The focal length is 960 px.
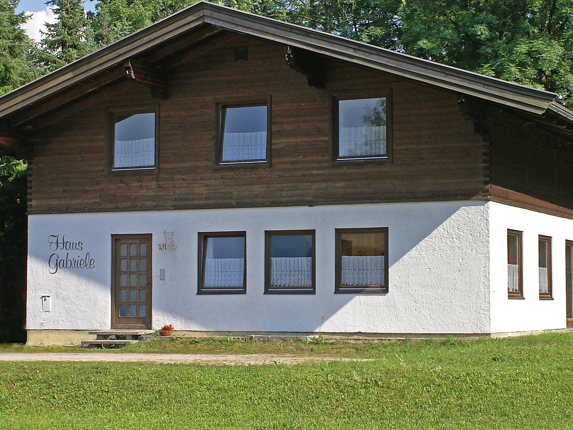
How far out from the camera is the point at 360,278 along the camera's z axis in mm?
19550

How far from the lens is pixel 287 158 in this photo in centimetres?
1998

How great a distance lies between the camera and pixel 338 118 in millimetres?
19840

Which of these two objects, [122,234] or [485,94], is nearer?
[485,94]

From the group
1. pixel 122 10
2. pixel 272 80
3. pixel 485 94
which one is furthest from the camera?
pixel 122 10

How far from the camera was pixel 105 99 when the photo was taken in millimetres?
21630

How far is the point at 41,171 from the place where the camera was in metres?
22.0

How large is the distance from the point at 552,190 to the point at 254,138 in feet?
23.8

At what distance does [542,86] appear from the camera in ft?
99.1

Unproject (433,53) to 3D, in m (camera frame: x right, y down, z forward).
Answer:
(4.77, -5.26, 30.83)

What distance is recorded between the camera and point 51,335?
2165 centimetres

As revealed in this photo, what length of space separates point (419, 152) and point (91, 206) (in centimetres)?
748

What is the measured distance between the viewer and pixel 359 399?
12.7 metres

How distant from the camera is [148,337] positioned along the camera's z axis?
2044cm

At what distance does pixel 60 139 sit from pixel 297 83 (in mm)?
5795

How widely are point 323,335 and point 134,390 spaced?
672 centimetres

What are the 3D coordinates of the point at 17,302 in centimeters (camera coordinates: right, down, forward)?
(-735, 239, 2644)

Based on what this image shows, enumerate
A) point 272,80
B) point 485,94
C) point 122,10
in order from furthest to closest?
1. point 122,10
2. point 272,80
3. point 485,94

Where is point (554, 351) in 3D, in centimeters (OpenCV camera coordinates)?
(433, 221, 1537)

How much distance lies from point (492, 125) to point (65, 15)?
19.2 m

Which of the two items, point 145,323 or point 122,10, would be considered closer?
point 145,323

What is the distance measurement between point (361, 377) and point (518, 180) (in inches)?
336
